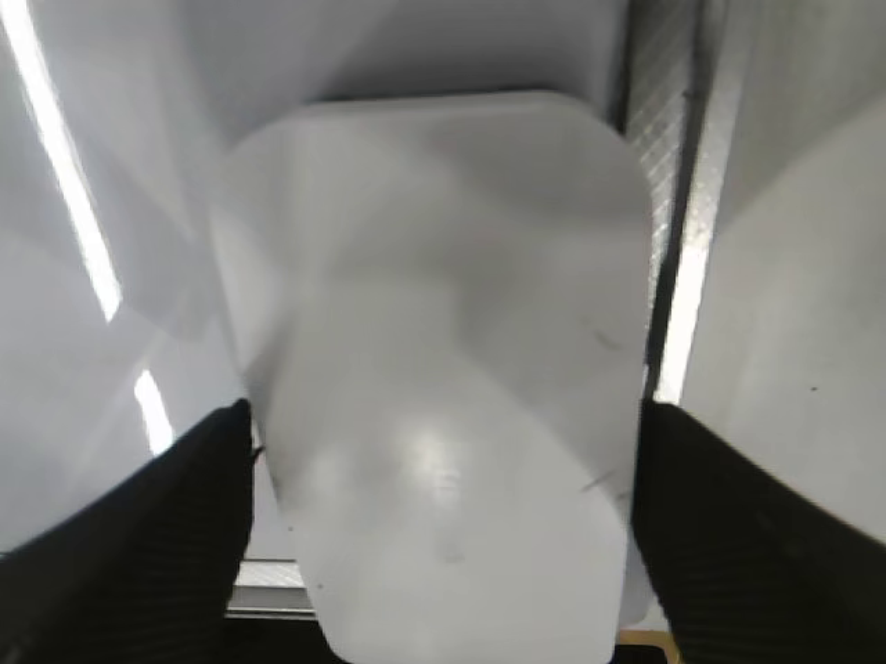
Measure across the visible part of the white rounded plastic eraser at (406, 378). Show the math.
Real span ≈ 6.5 cm
Edge pixels: (245, 378), (641, 378)
Span in the image = 641 - 245 = 396 px
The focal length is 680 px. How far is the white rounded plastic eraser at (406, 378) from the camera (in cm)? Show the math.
Depth = focal length × real span / span in the image = 680 × 6.5 / 396 = 11.2 cm
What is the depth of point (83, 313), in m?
0.151
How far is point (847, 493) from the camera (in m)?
0.170
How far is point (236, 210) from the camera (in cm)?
10.3
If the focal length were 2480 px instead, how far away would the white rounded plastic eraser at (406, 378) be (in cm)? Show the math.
Depth = focal length × real span / span in the image = 2480 × 6.5 / 396 = 40.7 cm
